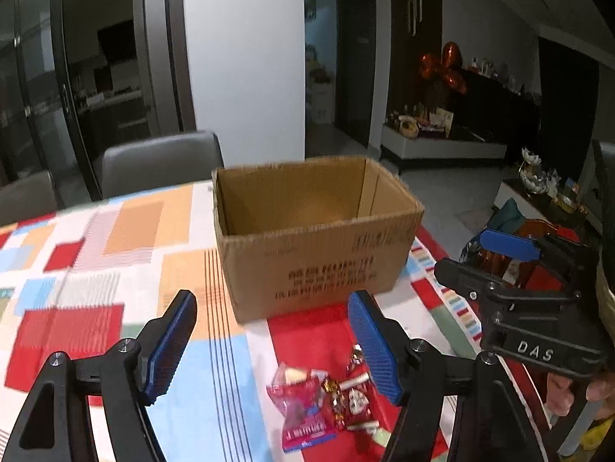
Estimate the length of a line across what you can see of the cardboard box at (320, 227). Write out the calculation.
Actual span: about 20.1 cm
Opposite edges: (307, 160), (336, 302)
Apparent span = sqrt((336 - 307)^2 + (302 - 160)^2) = 145 px
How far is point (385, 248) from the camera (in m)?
0.28
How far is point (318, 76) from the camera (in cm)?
326.9
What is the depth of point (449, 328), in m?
0.29
